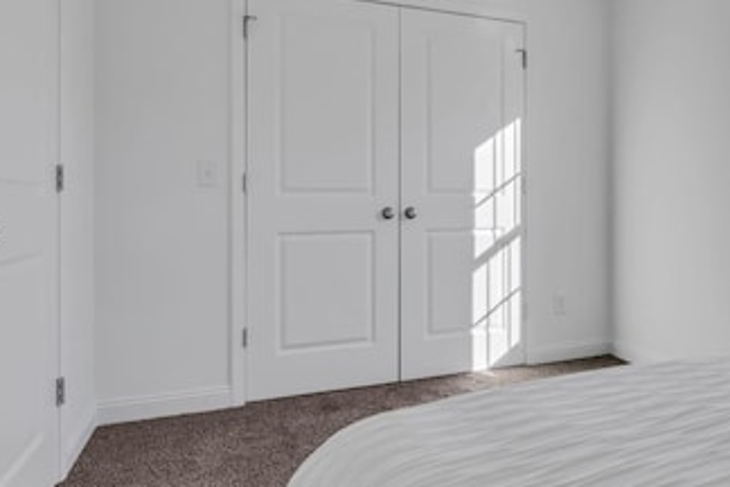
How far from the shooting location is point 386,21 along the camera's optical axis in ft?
11.1

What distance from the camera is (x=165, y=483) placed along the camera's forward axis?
2.54 metres

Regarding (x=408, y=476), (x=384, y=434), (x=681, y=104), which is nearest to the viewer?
(x=408, y=476)

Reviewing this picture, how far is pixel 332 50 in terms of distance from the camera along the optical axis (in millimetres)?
3322

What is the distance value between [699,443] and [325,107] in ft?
9.07

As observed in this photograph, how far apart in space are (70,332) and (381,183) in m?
1.51

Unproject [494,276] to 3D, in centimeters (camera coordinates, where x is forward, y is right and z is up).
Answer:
(368, 75, -18)

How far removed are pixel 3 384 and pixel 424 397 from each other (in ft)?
6.00

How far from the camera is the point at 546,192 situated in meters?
3.73

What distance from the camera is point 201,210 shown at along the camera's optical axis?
10.6 feet

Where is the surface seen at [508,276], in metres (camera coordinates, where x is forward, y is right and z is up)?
(3.72, 0.84, -0.19)

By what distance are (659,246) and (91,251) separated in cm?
275

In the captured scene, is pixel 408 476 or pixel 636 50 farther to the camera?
pixel 636 50

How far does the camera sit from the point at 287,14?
3.26m

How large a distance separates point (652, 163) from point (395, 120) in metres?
1.44

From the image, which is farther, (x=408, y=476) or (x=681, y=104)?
(x=681, y=104)

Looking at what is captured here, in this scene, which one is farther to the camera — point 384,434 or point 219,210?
point 219,210

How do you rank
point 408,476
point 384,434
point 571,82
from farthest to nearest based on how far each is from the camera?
point 571,82 → point 384,434 → point 408,476

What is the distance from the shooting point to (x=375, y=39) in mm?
3371

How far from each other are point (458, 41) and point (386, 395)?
1.91m

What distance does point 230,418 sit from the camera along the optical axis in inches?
125

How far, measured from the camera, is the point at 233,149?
3.23 metres

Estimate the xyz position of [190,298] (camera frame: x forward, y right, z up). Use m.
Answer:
(3.25, -0.76, -0.24)
